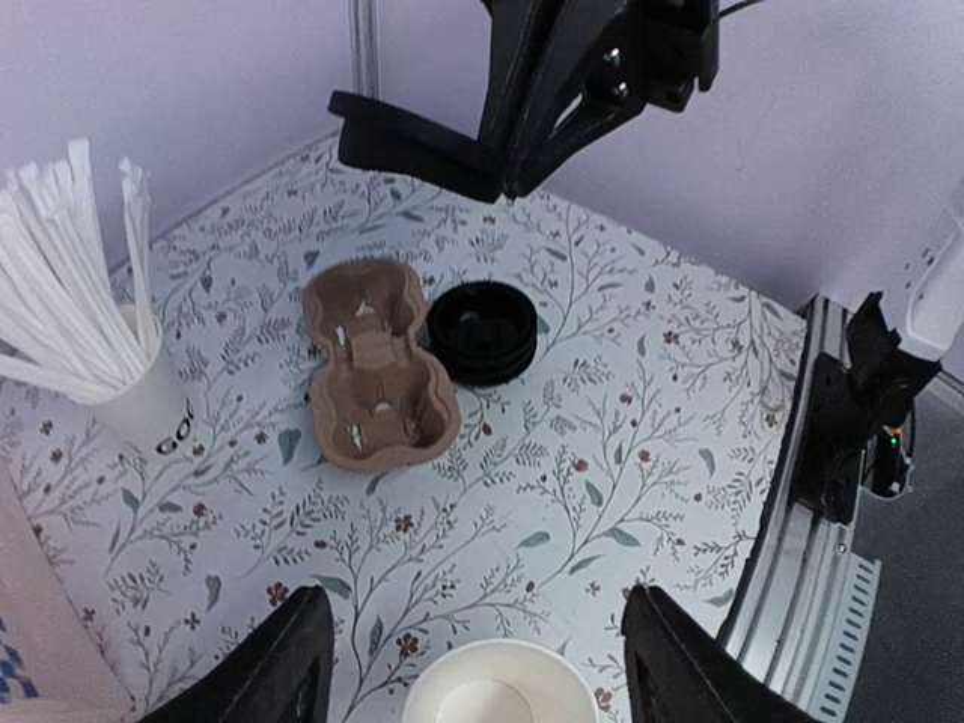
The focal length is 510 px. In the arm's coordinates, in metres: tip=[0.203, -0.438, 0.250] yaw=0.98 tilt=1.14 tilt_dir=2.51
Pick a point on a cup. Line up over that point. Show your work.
Cup: at (530, 677)
Going straight down, the gripper lands at: (452, 670)
Offset right in the picture ≈ 0.042 m
Offset up in the picture ≈ -0.002 m
Picture right, in the arm's axes = (cos(yaw), sin(yaw)) = (cos(0.98), sin(0.98)) = (0.557, 0.830)
Picture up, in the arm's axes = (-sin(yaw), cos(yaw)) = (-0.830, 0.557)
Move = offset right × picture right + offset up × picture up = 0.042 × (0.557, 0.830) + (-0.002) × (-0.830, 0.557) = (0.025, 0.034) m
Goal = tip + move = (0.203, -0.438) + (0.025, 0.034) = (0.228, -0.404) m
Distance to move = √(0.025² + 0.034²) = 0.042 m
Already lined up (within 0.02 m)? 0.042 ≥ 0.02, so no
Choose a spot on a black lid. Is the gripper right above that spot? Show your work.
Black lid: at (479, 323)
Going straight down, the gripper lands at: (452, 670)
Offset right in the picture ≈ 0.017 m
Offset up in the picture ≈ 0.275 m
Picture right, in the arm's axes = (cos(yaw), sin(yaw)) = (cos(0.98), sin(0.98)) = (0.557, 0.830)
Picture up, in the arm's axes = (-sin(yaw), cos(yaw)) = (-0.830, 0.557)
Move = offset right × picture right + offset up × picture up = 0.017 × (0.557, 0.830) + 0.275 × (-0.830, 0.557) = (-0.219, 0.167) m
Goal = tip + move = (0.203, -0.438) + (-0.219, 0.167) = (-0.016, -0.271) m
Distance to move = √((-0.219)² + 0.167²) = 0.275 m
Lined up (within 0.02 m)? 0.275 ≥ 0.02, so no
